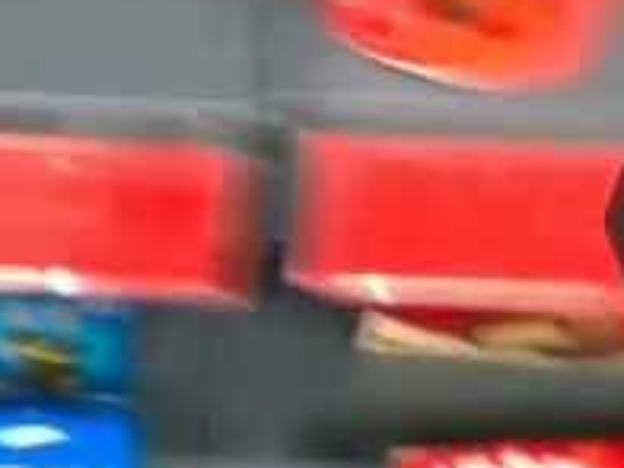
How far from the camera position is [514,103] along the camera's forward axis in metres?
0.259

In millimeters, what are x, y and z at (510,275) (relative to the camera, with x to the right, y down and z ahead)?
(47, 10, 264)

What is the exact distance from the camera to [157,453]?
0.599m

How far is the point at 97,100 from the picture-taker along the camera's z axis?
10.13 inches

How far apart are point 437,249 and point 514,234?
0.018m

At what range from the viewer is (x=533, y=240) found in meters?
0.261

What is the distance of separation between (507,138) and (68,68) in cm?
11.2

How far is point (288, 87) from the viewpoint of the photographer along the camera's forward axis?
26.2cm

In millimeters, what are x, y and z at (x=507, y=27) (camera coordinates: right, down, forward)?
(44, -48, 248)

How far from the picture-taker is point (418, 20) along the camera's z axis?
0.246m

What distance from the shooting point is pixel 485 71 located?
257 mm

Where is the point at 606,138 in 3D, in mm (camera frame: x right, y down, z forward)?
(68, -23, 259)

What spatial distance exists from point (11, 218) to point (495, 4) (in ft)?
0.409

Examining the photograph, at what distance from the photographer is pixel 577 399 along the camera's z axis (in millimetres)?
650

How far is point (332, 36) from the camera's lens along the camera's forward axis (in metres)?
0.271

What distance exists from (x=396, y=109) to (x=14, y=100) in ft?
0.308

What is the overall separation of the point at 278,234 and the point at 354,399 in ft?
1.266
